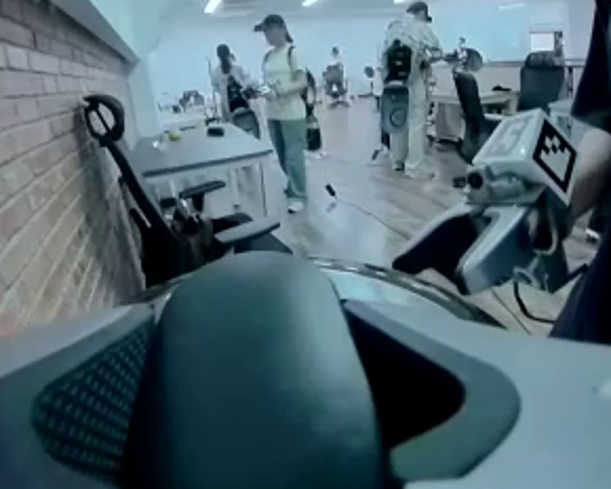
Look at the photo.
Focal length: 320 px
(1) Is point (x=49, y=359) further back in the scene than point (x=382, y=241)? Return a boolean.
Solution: False
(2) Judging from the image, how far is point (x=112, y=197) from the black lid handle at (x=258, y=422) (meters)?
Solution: 1.36 m.
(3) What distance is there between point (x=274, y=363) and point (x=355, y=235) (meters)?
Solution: 2.31 m.
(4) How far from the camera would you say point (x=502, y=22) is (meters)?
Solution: 3.73 m.
